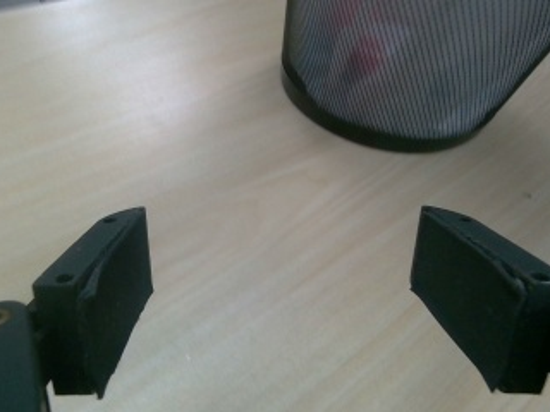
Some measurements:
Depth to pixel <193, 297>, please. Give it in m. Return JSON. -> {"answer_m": 0.199}
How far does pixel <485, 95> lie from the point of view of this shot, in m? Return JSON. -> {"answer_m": 0.272}
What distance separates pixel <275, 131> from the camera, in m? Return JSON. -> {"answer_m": 0.294}
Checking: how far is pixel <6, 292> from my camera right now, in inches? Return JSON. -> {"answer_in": 7.3}
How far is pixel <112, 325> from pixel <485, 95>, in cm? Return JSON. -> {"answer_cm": 28.6}
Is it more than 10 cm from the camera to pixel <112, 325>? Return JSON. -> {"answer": false}
